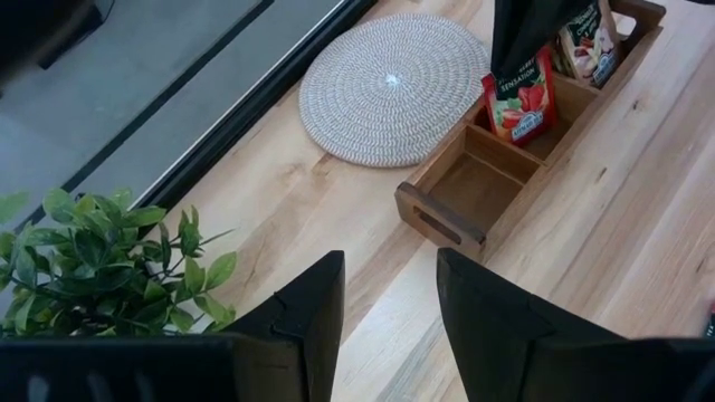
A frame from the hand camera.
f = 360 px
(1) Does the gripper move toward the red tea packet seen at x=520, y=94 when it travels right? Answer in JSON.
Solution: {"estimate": true}
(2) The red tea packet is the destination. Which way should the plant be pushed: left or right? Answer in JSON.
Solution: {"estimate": "right"}
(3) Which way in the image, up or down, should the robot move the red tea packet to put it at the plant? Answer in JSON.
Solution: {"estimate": "down"}
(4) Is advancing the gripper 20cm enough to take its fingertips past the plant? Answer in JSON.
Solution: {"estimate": true}
